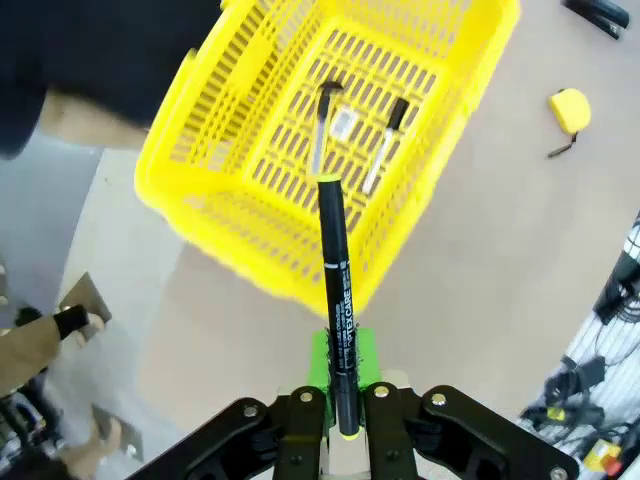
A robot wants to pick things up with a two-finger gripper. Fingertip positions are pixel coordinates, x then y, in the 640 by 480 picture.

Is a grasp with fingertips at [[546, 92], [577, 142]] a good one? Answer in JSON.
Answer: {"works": true}

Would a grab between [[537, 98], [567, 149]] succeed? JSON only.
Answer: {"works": false, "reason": "slips"}

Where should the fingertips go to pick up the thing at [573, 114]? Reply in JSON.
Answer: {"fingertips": [[555, 84], [582, 139]]}

